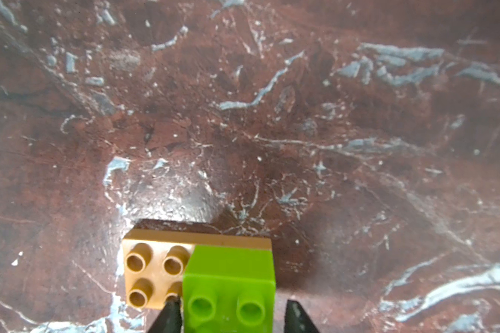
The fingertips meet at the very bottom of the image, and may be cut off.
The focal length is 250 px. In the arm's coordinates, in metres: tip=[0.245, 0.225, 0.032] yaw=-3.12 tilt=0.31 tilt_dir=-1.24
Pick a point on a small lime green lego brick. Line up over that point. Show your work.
Small lime green lego brick: pixel (229, 298)
Going straight down, the gripper lands at: (232, 313)
Error right in the image: about -0.001 m
Error up in the image: about 0.010 m
Image right, in the arm's axes = (cos(yaw), sin(yaw)) = (cos(-3.12), sin(-3.12)) = (-1.000, -0.022)
Image up, in the arm's axes = (-sin(yaw), cos(yaw)) = (0.022, -1.000)
Move = error right * image right + error up * image up = -0.001 * (-1.000, -0.022) + 0.010 * (0.022, -1.000) = (0.001, -0.010) m
Target = tip + move = (0.245, 0.225) + (0.001, -0.010) = (0.246, 0.215) m
Distance to move = sqrt(0.001^2 + (-0.010)^2) = 0.010 m
Lined up before moving (within 0.02 m)? 0.010 < 0.02, so yes
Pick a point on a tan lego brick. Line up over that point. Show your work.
Tan lego brick: pixel (149, 271)
Going straight down, the gripper lands at: (232, 313)
Error right in the image: about -0.037 m
Error up in the image: about 0.007 m
Image right, in the arm's axes = (cos(yaw), sin(yaw)) = (cos(-3.12), sin(-3.12)) = (-1.000, -0.022)
Image up, in the arm's axes = (-sin(yaw), cos(yaw)) = (0.022, -1.000)
Move = error right * image right + error up * image up = -0.037 * (-1.000, -0.022) + 0.007 * (0.022, -1.000) = (0.037, -0.006) m
Target = tip + move = (0.245, 0.225) + (0.037, -0.006) = (0.282, 0.219) m
Distance to move = sqrt(0.037^2 + (-0.006)^2) = 0.037 m
Lined up before moving (within 0.02 m)? 0.037 >= 0.02, so no
